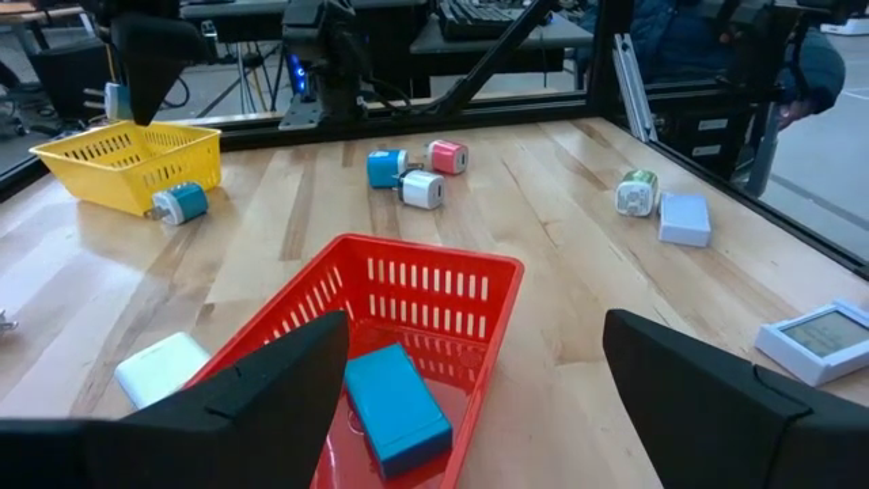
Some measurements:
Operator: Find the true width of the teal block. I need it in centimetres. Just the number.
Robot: 3.5
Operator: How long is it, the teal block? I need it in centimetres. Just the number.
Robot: 6.1
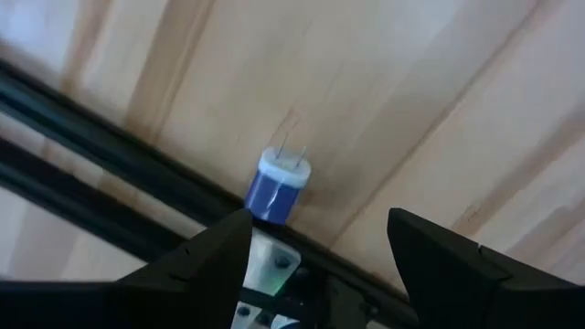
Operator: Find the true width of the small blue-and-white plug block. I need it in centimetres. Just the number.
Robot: 2.8
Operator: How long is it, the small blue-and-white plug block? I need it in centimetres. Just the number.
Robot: 4.5
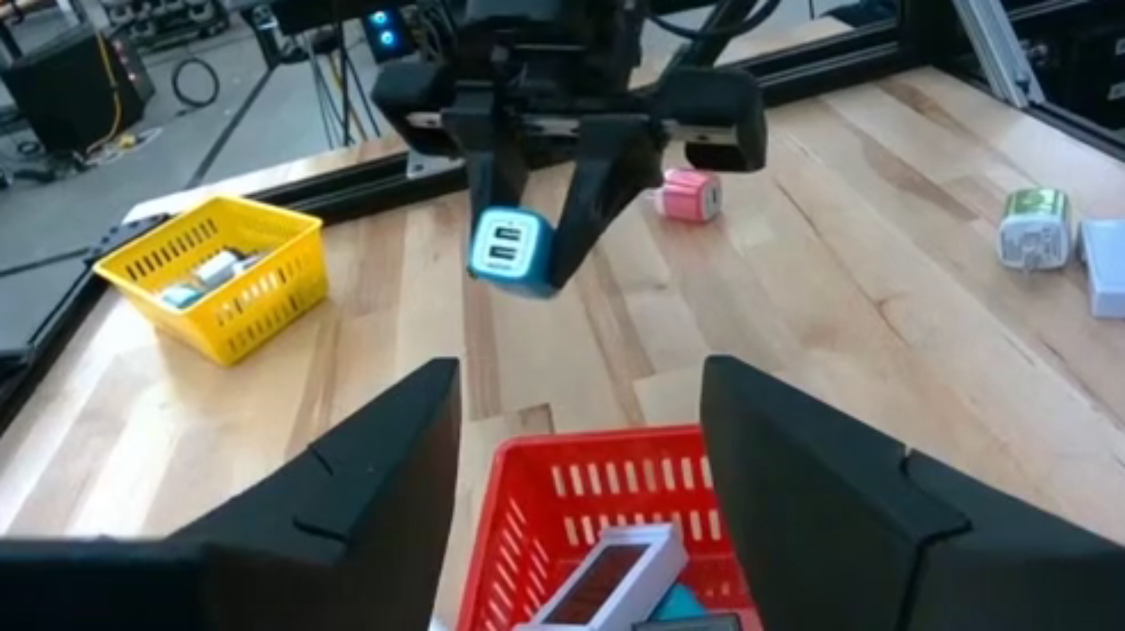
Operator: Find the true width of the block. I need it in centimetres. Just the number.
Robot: 3.4
